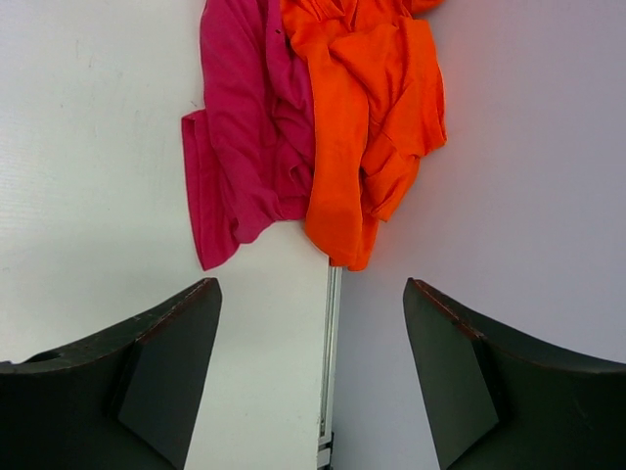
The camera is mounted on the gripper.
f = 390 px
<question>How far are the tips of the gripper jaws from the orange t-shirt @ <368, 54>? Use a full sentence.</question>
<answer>From the end effector fingertips to the orange t-shirt @ <368, 54> it is 32.1 cm.</answer>
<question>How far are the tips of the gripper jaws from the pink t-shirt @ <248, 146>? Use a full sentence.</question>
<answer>From the end effector fingertips to the pink t-shirt @ <248, 146> it is 25.5 cm.</answer>
